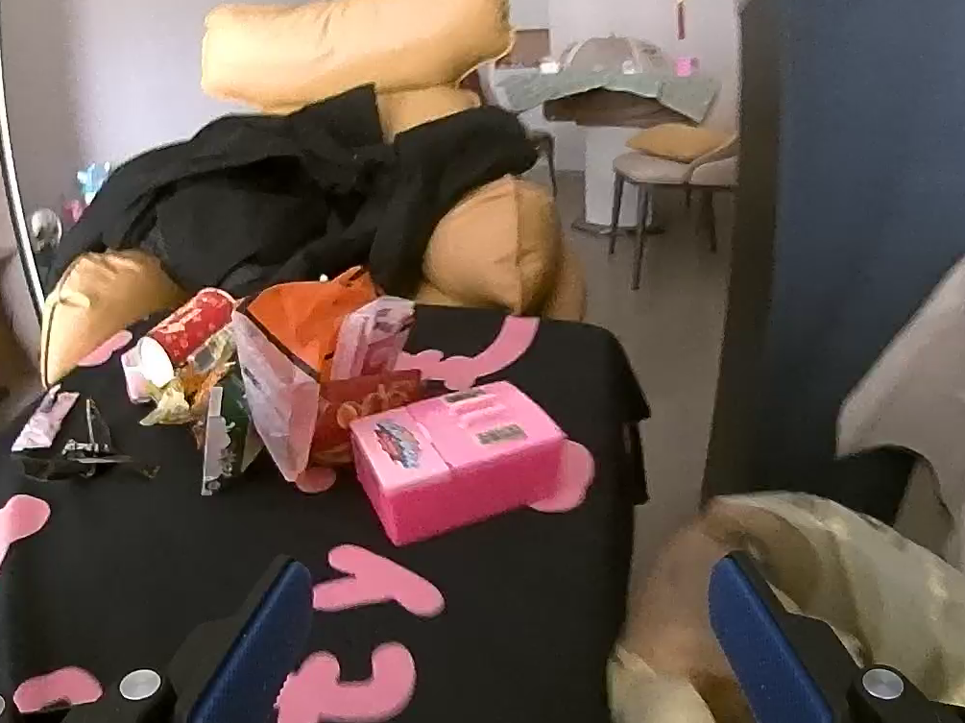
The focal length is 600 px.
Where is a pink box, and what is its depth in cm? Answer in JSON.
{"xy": [463, 457], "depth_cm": 31.8}
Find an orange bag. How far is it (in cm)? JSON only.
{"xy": [298, 314], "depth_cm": 30.7}
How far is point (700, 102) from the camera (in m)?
2.07
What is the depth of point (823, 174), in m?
0.38
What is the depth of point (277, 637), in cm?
9.3
